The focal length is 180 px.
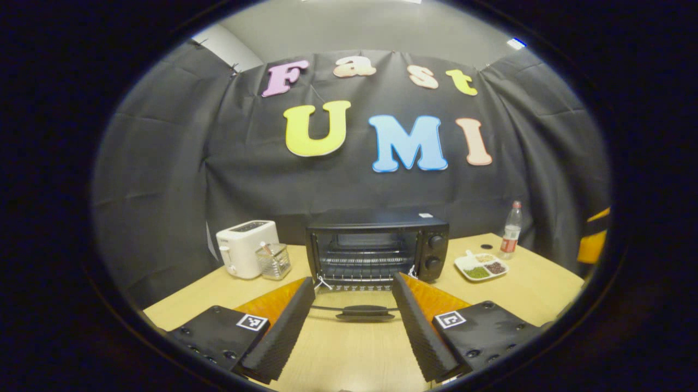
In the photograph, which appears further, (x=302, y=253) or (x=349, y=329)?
(x=302, y=253)

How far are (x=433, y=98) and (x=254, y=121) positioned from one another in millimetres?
1032

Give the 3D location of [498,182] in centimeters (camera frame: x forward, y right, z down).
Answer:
(71.1, 83.7, -10.7)

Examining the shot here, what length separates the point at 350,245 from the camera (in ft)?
2.17

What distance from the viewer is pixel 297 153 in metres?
0.79

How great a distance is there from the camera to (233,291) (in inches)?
14.78

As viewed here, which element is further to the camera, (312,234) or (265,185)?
(265,185)

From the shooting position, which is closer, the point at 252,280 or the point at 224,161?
the point at 252,280

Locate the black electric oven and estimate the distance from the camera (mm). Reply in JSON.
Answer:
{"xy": [376, 245], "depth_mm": 643}

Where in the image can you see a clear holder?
(272, 261)

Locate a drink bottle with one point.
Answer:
(510, 230)

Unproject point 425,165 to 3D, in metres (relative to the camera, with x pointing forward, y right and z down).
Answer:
(0.763, 0.365, -0.183)

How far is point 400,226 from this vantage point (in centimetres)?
40.1

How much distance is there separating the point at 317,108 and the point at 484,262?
1.07 m

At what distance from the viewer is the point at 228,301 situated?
12.46 inches

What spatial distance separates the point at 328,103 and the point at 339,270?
87.7 cm

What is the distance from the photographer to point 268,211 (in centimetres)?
80.8

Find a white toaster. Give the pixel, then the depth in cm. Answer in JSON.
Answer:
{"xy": [245, 247], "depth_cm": 45.4}

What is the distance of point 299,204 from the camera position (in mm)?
802

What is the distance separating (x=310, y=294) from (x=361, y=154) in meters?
0.73

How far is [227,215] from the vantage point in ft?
2.63
